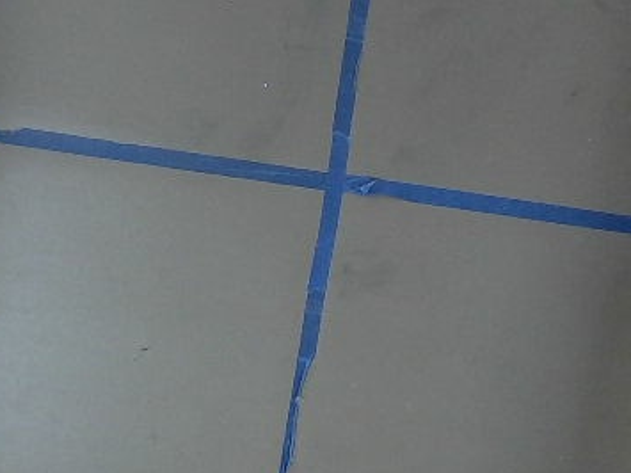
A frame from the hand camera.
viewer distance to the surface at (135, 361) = 47 cm
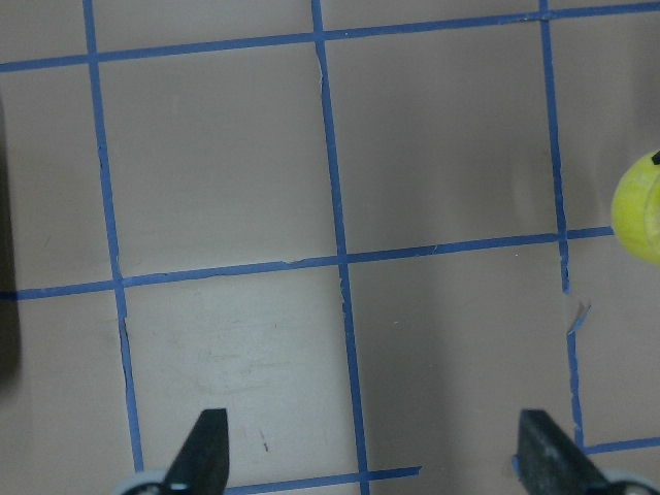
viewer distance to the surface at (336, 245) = 51 cm
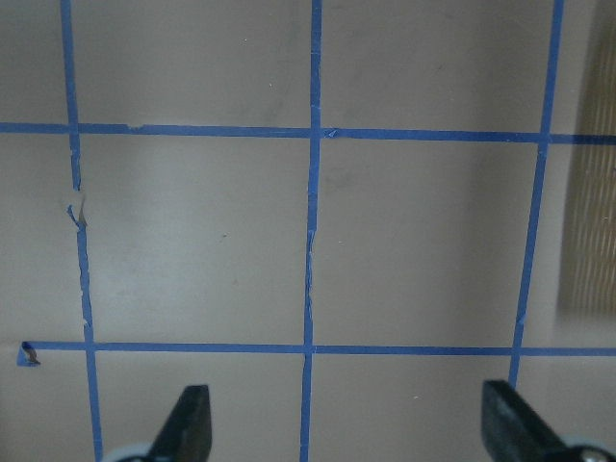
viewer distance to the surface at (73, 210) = 47 cm
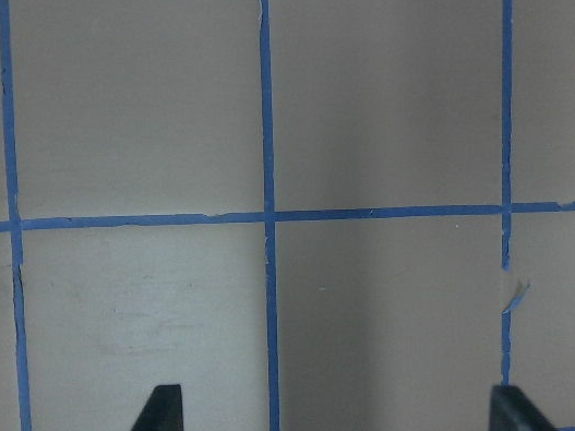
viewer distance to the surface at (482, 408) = 52 cm
